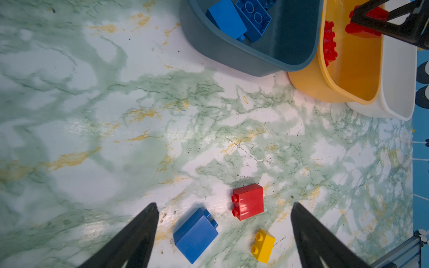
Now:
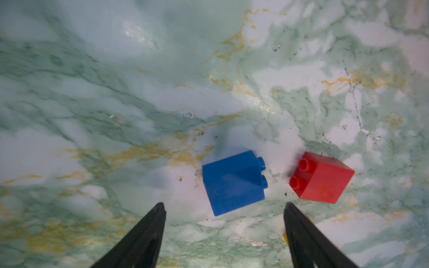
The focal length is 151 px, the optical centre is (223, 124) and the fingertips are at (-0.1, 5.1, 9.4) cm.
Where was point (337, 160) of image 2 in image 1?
[254, 183]
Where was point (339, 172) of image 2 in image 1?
[256, 190]
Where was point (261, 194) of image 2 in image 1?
[215, 232]
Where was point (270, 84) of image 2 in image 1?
[193, 168]
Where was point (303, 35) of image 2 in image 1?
[199, 139]
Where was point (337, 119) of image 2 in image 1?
[241, 163]
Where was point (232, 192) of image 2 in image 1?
[196, 241]
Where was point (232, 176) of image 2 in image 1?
[192, 230]
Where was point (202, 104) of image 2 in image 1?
[159, 198]
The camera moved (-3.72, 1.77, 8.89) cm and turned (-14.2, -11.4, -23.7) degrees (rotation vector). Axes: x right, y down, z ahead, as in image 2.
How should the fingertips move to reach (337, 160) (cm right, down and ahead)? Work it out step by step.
In image 1: (254, 183)
Lens distortion: small
Without the rotation = (254, 183) rotated by (14.2, 11.4, 23.7) degrees = (264, 159)
Shift in x = 264 - 337 = -73 px
Pixels from centre = 264 - 223 = 41 px
Depth = (focal length * move right - pixels from centre * move ahead) / shift = (151 * (-3.72) - 41 * 8.89) / (-73) = (-561.72 - 364.49) / (-73) = -926.21 / (-73) = 12.7 cm
Right of the camera = (x - centre x) * depth / focal length = (337 - 223) * 12.7 / 151 = 9.6 cm
Down from the camera = (y - centre y) * depth / focal length = (160 - 124) * 12.7 / 151 = 3.0 cm
Offset = (right, down, depth) - fingertips = (9.6, 3.0, 12.7) - (-0.1, 5.1, 9.4) = (9.7, -2.1, 3.3) cm
Between the fingers? no
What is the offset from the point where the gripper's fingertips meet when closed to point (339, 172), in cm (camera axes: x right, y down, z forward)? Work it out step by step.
In image 1: (256, 190)
Lens distortion: small
Without the rotation = (256, 190) rotated by (14.2, 11.4, 23.7) degrees = (263, 165)
Shift in x = 263 - 339 = -76 px
Pixels from centre = 263 - 223 = 40 px
Depth = (focal length * move right - pixels from centre * move ahead) / shift = (151 * (-3.72) - 40 * 8.89) / (-76) = (-561.72 - 355.6) / (-76) = -917.32 / (-76) = 12.1 cm
Right of the camera ~ 9.3 cm
Down from the camera ~ 3.6 cm
Offset = (right, down, depth) - fingertips = (9.3, 3.6, 12.1) - (-0.1, 5.1, 9.4) = (9.4, -1.5, 2.7) cm
Between the fingers? no
